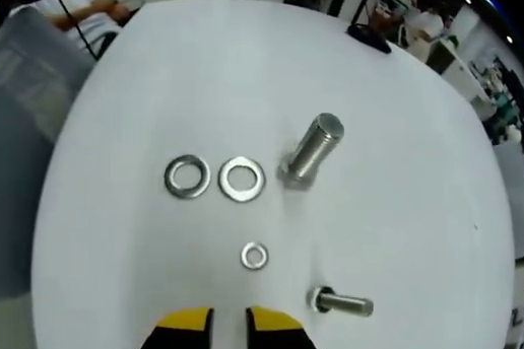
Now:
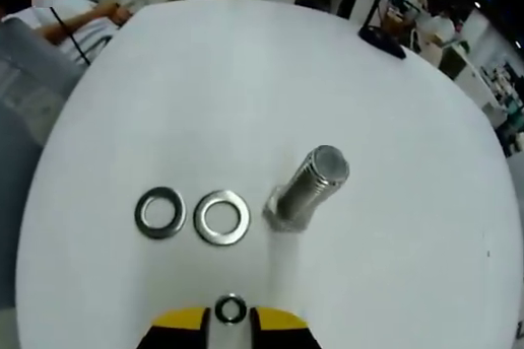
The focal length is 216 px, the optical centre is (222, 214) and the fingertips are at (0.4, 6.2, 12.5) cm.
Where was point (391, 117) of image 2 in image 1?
[378, 102]
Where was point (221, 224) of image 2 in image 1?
[241, 184]
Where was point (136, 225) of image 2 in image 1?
[166, 187]
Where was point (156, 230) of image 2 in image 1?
[185, 191]
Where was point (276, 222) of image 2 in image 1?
[287, 180]
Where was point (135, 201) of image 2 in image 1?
[163, 167]
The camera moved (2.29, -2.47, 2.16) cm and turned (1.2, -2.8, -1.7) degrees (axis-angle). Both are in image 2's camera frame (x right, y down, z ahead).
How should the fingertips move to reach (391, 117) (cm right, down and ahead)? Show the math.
Same point in image 1: (378, 102)
Lens distortion: too large to triangulate
Estimated depth: about 16.5 cm
Right of the camera: about 18.7 cm
Down from the camera: about -10.8 cm
Offset = (right, down, depth) - fingertips = (18.7, -10.8, 16.5) - (0.4, 6.2, 12.5) = (18.3, -17.0, 4.0) cm
Between the fingers? no
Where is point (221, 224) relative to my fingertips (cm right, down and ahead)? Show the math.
Same point in image 1: (241, 184)
Lens distortion: small
Without the rotation = (241, 184) rotated by (-1.2, 2.8, 1.7) degrees = (252, 189)
Shift in y = 189 - 224 = -35 px
Pixels from centre = 189 - 214 = -25 px
Depth = (focal length * move down - pixels from centre * move ahead) / shift = (216 * (-2.47) - (-25) * 2.16) / (-35) = (-533.52 - (-54)) / (-35) = -479.52 / (-35) = 13.7 cm
Right of the camera = (x - centre x) * depth / focal length = (221 - 222) * 13.7 / 216 = -0.1 cm
Down from the camera = (y - centre y) * depth / focal length = (224 - 214) * 13.7 / 216 = 0.6 cm
Offset = (right, down, depth) - fingertips = (-0.1, 0.6, 13.7) - (0.4, 6.2, 12.5) = (-0.5, -5.6, 1.2) cm
Between the fingers? no
